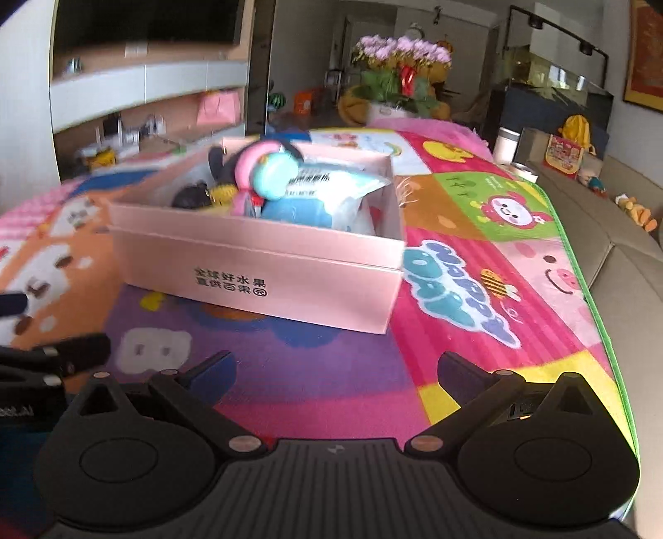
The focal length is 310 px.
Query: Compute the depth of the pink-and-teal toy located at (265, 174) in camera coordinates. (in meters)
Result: That's 0.218 m.
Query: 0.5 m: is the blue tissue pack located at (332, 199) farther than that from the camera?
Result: No
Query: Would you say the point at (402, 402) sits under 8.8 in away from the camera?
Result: Yes
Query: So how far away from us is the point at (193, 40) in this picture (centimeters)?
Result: Somewhere near 134.3 cm.
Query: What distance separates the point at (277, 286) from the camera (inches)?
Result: It's 7.2 in away.
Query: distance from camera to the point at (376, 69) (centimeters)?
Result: It's 109.1 cm away.
